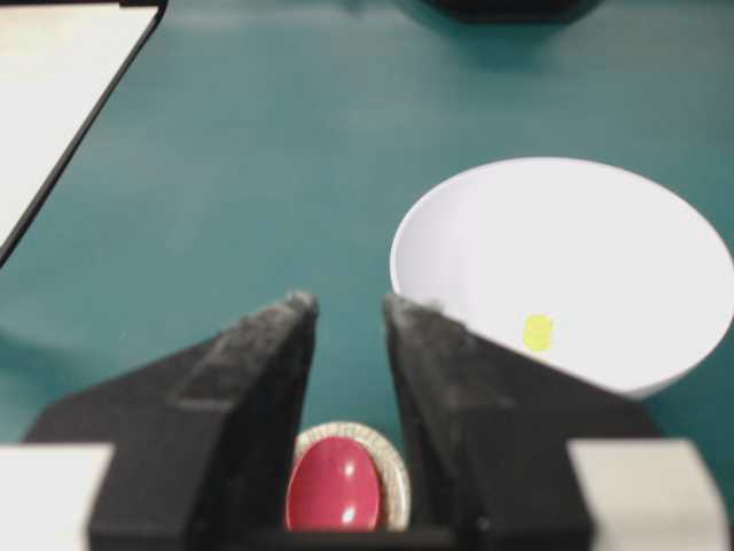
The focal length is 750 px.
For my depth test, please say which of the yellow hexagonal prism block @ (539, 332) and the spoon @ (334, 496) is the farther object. the yellow hexagonal prism block
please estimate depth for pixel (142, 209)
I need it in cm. 49.1 cm
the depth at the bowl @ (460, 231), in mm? 395 mm
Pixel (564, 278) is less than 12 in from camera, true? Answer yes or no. no
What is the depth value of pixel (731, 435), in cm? 33.8 cm
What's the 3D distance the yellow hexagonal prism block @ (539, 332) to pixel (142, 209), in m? 0.275 m
